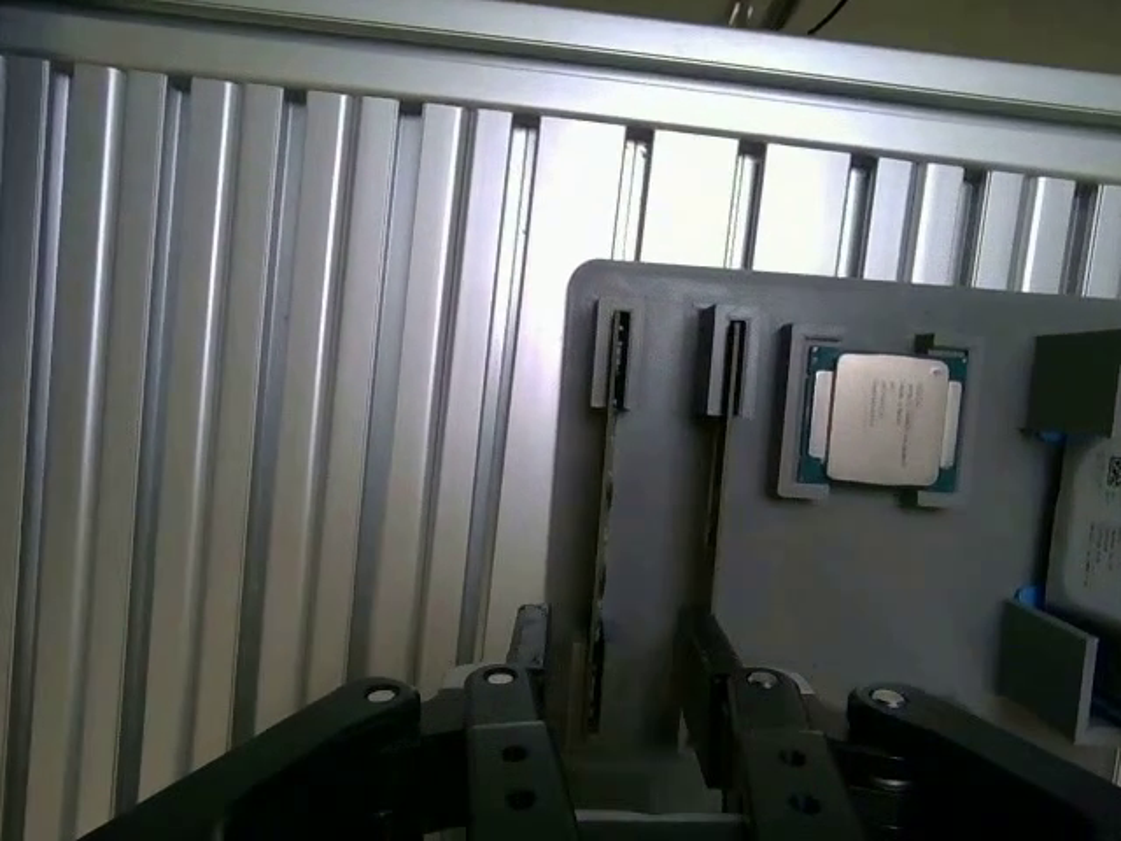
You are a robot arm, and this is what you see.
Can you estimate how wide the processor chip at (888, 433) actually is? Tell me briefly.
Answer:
The real width of the processor chip at (888, 433) is roughly 39mm.
